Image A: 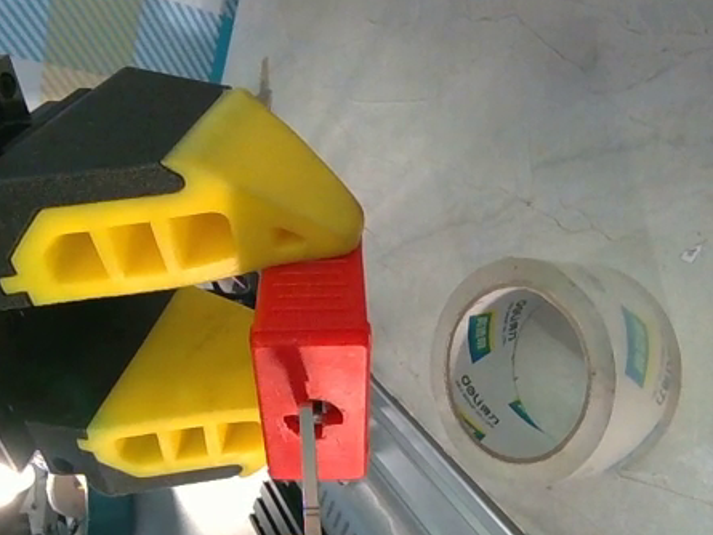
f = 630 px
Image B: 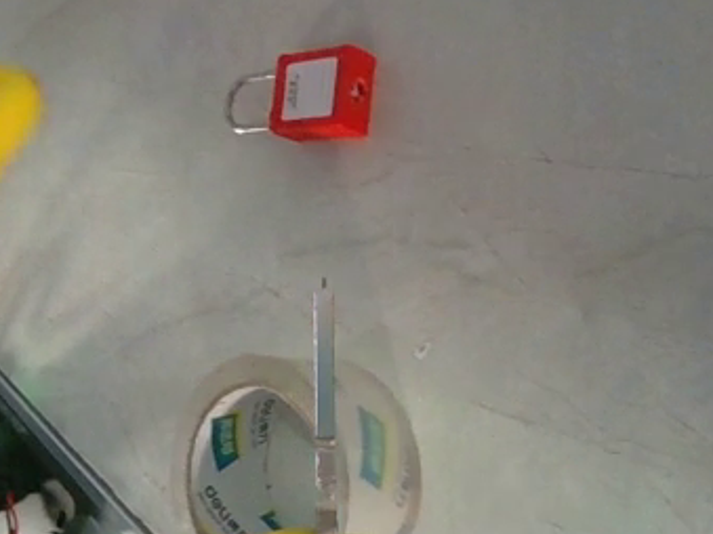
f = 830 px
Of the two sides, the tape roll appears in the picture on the left.
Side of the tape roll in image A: right.
